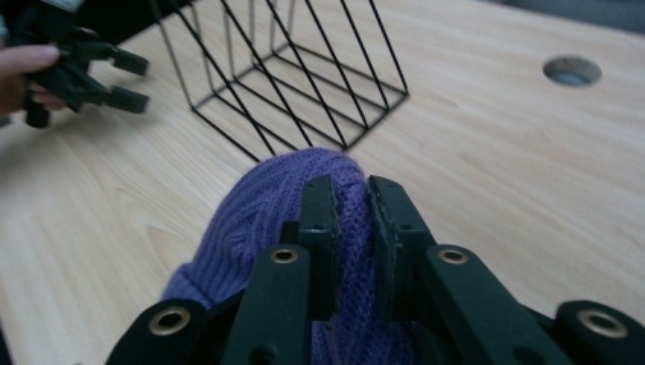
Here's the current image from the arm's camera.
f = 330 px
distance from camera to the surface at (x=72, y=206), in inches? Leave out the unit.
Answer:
12.9
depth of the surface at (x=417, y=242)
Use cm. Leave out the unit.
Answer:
7.7
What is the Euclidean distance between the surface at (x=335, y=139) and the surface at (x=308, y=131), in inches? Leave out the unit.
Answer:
1.2
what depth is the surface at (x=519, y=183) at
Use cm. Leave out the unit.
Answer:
26.4
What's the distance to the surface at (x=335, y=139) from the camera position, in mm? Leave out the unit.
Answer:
322
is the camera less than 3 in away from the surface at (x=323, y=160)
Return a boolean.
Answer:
False
